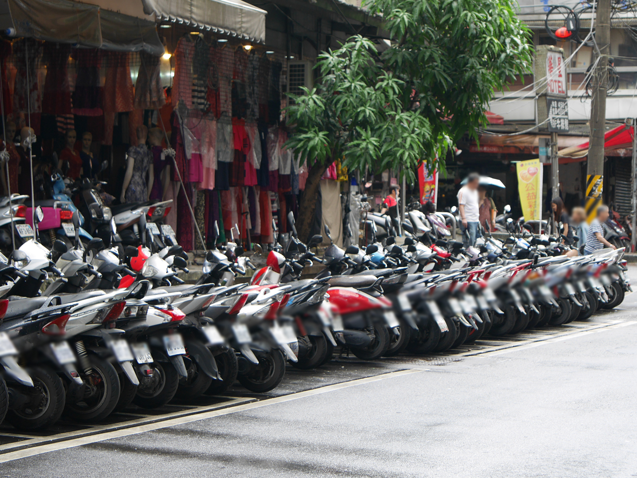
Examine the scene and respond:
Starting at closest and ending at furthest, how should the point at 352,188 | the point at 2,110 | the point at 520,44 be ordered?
the point at 520,44, the point at 2,110, the point at 352,188

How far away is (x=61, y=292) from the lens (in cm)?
613

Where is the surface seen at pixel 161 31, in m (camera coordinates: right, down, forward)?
(-2.14, -2.82, 10.62)

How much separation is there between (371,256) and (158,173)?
12.7 feet

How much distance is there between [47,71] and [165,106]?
77.6 inches

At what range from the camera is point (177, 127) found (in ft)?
36.7

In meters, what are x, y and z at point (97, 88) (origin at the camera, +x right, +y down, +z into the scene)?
(-2.92, -1.98, 10.33)

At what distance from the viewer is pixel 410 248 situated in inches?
372

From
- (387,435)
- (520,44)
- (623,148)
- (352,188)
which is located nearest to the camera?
(387,435)

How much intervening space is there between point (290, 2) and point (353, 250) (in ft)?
20.1

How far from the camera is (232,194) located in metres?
12.6

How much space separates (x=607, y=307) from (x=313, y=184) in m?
5.13

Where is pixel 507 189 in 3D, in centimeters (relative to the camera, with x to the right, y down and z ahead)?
(108, -28, 446)

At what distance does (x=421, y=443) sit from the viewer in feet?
16.3

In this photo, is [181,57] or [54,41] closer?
[54,41]

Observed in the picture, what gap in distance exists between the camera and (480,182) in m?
2.58

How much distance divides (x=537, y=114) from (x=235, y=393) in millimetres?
7103

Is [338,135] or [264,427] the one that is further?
[338,135]

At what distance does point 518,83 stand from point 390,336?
11589 millimetres

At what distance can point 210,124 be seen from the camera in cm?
1146

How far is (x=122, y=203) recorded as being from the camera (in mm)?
10344

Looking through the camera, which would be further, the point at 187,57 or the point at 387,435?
the point at 187,57

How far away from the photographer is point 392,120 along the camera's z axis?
1003 cm
